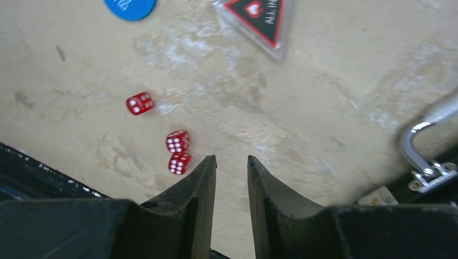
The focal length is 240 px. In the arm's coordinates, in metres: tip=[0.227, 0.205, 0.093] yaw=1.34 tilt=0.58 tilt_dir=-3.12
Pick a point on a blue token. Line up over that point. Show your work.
Blue token: pixel (132, 10)
Going straight down, the gripper lands at: (245, 138)
Gap right in the picture ≈ -0.095 m
Gap up in the picture ≈ 0.113 m
Picture right, in the arm's axes = (cos(yaw), sin(yaw)) = (cos(1.34), sin(1.34)) = (0.229, 0.973)
Picture up, in the arm's axes = (-sin(yaw), cos(yaw)) = (-0.973, 0.229)
Move = gap right * picture right + gap up * picture up = -0.095 * (0.229, 0.973) + 0.113 * (-0.973, 0.229) = (-0.132, -0.067) m
New position = tip + move = (0.227, 0.205) + (-0.132, -0.067) = (0.095, 0.138) m
Length of the move = sqrt((-0.132)^2 + (-0.067)^2) = 0.148 m
Lined up already (within 0.02 m)? 0.148 >= 0.02, so no
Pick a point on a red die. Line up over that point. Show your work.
Red die: pixel (140, 103)
Going straight down, the gripper lands at: (245, 138)
Gap right in the picture ≈ -0.093 m
Gap up in the picture ≈ 0.035 m
Picture right, in the arm's axes = (cos(yaw), sin(yaw)) = (cos(1.34), sin(1.34)) = (0.229, 0.973)
Picture up, in the arm's axes = (-sin(yaw), cos(yaw)) = (-0.973, 0.229)
Move = gap right * picture right + gap up * picture up = -0.093 * (0.229, 0.973) + 0.035 * (-0.973, 0.229) = (-0.055, -0.082) m
New position = tip + move = (0.227, 0.205) + (-0.055, -0.082) = (0.172, 0.123) m
Length of the move = sqrt((-0.055)^2 + (-0.082)^2) = 0.099 m
Lined up already (within 0.02 m)? 0.099 >= 0.02, so no
